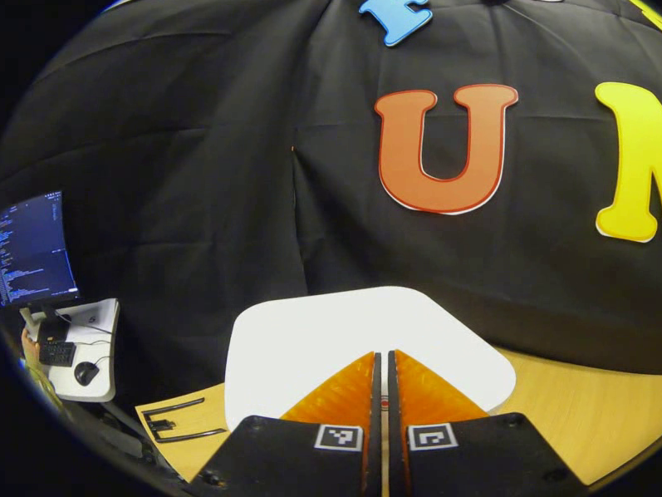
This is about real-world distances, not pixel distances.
The spot at x=311, y=51 and the spot at x=310, y=286 are 81.5 centimetres apart.
Of the pair the spot at x=401, y=155 and the spot at x=452, y=419, the one farther out is the spot at x=401, y=155.
Looking at the spot at x=479, y=415 and the spot at x=273, y=214, what sits nearer the lens is the spot at x=479, y=415.
The photo places the spot at x=358, y=45 at a depth of 50.0 centimetres.
The camera is separated from the spot at x=311, y=51 by 58.9 centimetres.
From the spot at x=452, y=419 to the spot at x=401, y=155 it is 52.0 centimetres.
From the viewpoint of this photo, the spot at x=310, y=286 is 79.7 centimetres away.
